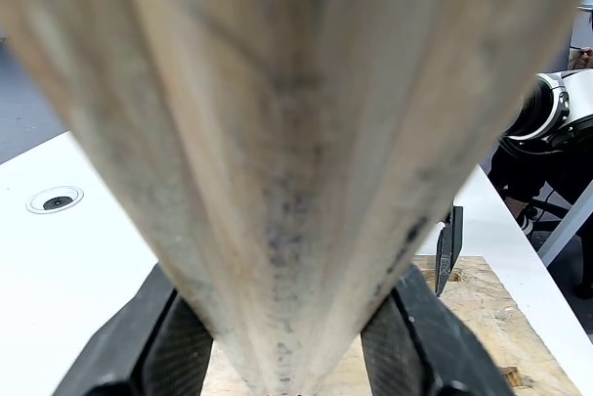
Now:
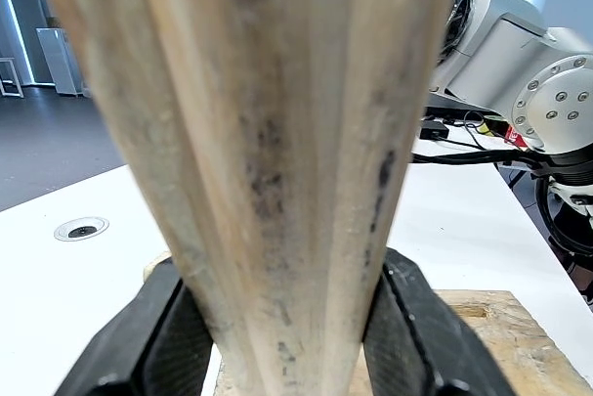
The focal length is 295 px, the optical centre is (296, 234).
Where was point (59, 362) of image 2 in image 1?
[81, 324]
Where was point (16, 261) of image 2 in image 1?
out of view
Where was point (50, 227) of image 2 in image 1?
[20, 199]
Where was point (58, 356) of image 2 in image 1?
[79, 319]
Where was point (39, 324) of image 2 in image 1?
[48, 293]
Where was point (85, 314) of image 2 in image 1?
[92, 280]
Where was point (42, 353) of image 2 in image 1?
[62, 318]
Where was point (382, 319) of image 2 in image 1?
on the gripper
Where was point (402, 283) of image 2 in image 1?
on the gripper
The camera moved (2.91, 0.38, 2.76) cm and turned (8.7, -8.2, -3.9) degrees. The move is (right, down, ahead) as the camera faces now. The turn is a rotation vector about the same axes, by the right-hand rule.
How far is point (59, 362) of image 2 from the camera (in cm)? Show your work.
Match in image 1: (81, 324)
Lens distortion: small
Corrected for the turn = (81, 324) rotated by (-8.7, 8.2, 3.9) degrees = (124, 352)
Parallax in x = 124 − 59 = 65 px
Pixels from centre = 124 − 296 = -172 px
Depth = (focal length × move right − pixels from centre × move ahead) / parallax = (295 × 2.91 − (-172) × 2.76) / 65 = (858.45 − (-474.72)) / 65 = 1333.17 / 65 = 20.5 cm
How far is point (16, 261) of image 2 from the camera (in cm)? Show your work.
Match in image 1: out of view, so can't triangulate
Depth ≈ 27.6 cm
